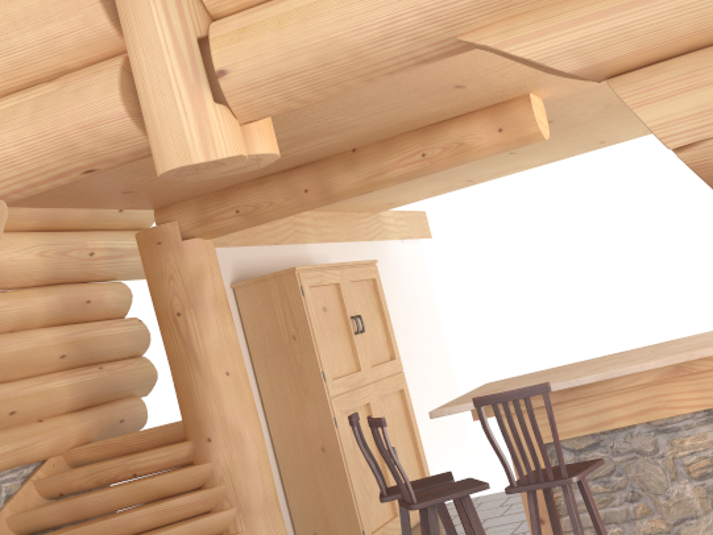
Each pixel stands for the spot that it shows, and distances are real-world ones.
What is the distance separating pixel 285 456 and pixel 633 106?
5.87 metres

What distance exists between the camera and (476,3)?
450 centimetres

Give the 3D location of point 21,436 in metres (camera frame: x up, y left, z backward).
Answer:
(-1.23, 2.43, -8.67)

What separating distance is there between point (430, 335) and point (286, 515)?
15.5ft

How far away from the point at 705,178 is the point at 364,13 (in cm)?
147

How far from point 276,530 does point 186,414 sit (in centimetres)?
110

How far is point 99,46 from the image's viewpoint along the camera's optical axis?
519 centimetres

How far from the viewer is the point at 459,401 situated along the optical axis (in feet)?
21.1

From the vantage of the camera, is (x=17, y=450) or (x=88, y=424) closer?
(x=17, y=450)

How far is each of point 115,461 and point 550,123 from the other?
430cm

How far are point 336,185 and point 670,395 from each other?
3251mm

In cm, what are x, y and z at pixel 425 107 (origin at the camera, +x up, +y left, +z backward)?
(101, -43, -738)

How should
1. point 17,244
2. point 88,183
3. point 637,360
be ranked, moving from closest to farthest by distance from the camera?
point 637,360, point 88,183, point 17,244

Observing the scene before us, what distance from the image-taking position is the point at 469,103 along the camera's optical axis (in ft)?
25.0

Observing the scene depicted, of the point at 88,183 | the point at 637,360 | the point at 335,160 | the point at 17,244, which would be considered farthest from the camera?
the point at 17,244

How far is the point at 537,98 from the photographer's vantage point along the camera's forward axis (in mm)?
7985

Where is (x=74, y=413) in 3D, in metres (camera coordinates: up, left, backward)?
(-1.15, 2.21, -9.36)

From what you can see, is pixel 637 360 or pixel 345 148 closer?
pixel 637 360

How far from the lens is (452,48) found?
4.66 m

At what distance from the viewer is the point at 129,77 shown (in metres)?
5.13

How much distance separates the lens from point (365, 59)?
15.5 ft

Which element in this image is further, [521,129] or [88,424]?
[88,424]

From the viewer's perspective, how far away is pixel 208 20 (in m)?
5.02
